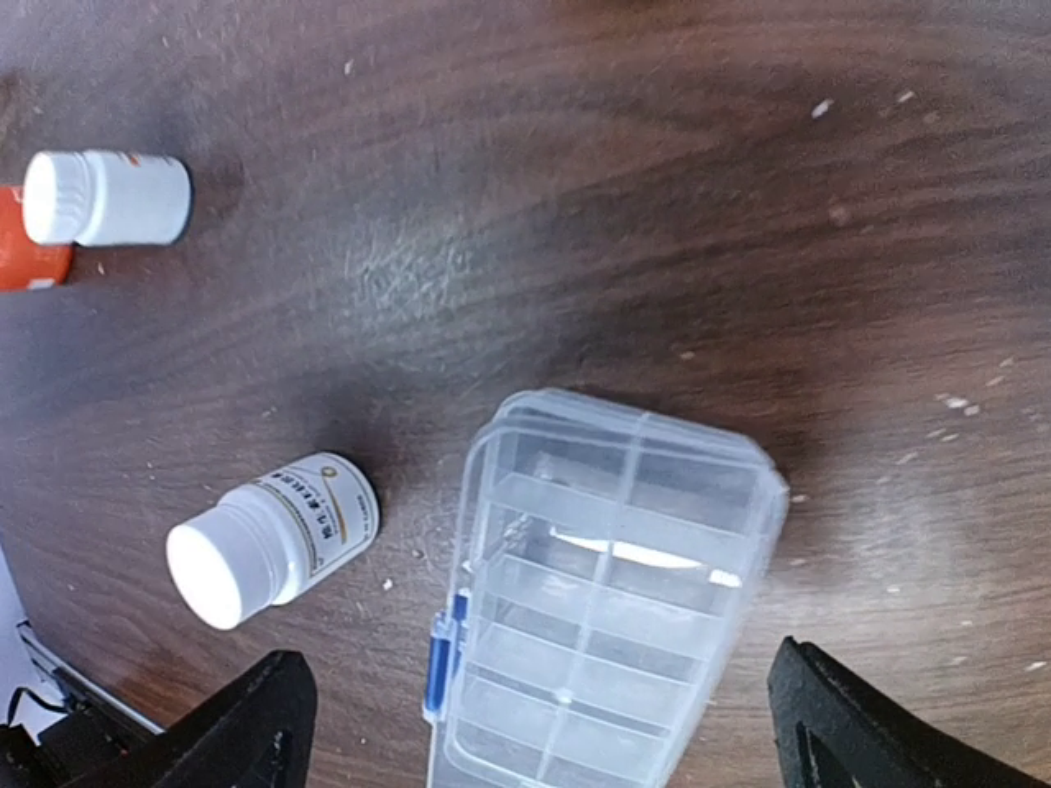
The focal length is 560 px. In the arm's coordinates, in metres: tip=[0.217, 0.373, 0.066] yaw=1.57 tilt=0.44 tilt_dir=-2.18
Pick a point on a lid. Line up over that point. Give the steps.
Lid: at (618, 529)
Going straight down, the gripper lands at: (613, 564)
Error right in the image ≈ 0.001 m
Error up in the image ≈ 0.010 m
Image right, in the arm's axes = (cos(yaw), sin(yaw)) = (cos(1.57), sin(1.57)) = (0.001, 1.000)
Image up, in the arm's axes = (-sin(yaw), cos(yaw)) = (-1.000, 0.001)
Move = error right * image right + error up * image up = 0.001 * (0.001, 1.000) + 0.010 * (-1.000, 0.001) = (-0.010, 0.001) m
New position = tip + move = (0.217, 0.373) + (-0.010, 0.001) = (0.207, 0.374) m
Length of the move = sqrt((-0.010)^2 + 0.001^2) = 0.010 m
Lined up before the move (within 0.02 m)? 0.010 < 0.02, so yes
